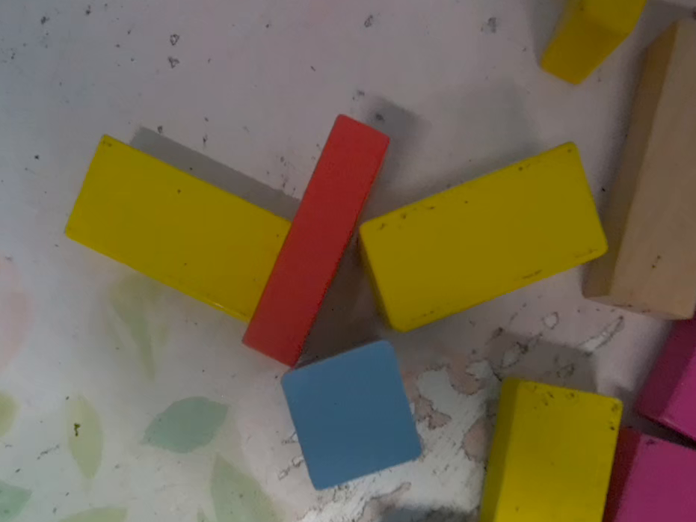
In this image, which is closer: the surface at <566, 379> or the surface at <315, 250>? The surface at <315, 250>.
Which is closer to where the photo was taken from, the surface at <344, 434> or the surface at <532, 87>? The surface at <344, 434>.
camera to the surface at <128, 392> distance pls 0.151 m.
I'd like the distance from the camera to the surface at <259, 236>. 0.143 m.
Can you measure the surface at <566, 379> to the surface at <344, 434>? 0.074 m.
